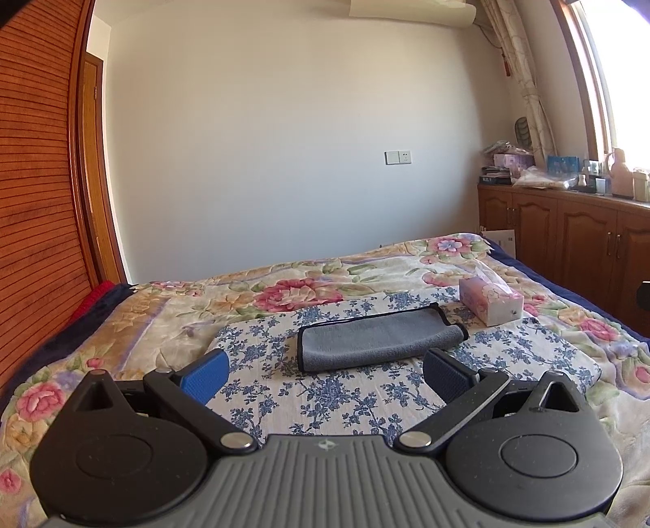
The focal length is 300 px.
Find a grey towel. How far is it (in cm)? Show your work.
Position in the image: (382, 338)
Edge pixels: (297, 352), (459, 324)
Size in pixels = sqrt((459 - 297)^2 + (352 - 324)^2) = 164 px
Physical size: about 30.0 cm
Depth = focal length * physical size / size in pixels = 300 * 30.0 / 164 = 54.9 cm
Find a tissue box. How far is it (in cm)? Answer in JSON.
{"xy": [495, 307], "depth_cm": 52.8}
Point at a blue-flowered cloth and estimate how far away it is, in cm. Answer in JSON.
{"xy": [267, 397], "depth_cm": 43.3}
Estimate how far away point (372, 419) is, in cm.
36.4
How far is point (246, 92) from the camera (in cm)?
156.4
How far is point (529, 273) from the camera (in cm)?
83.4
